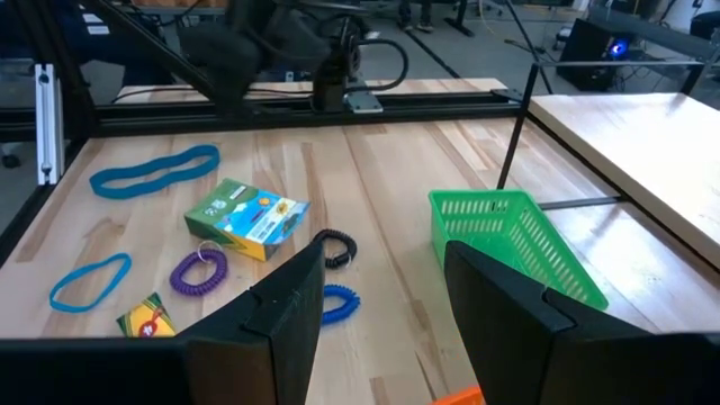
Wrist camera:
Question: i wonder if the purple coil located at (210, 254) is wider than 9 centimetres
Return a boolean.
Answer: False

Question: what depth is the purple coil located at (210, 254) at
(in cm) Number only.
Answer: 36.4

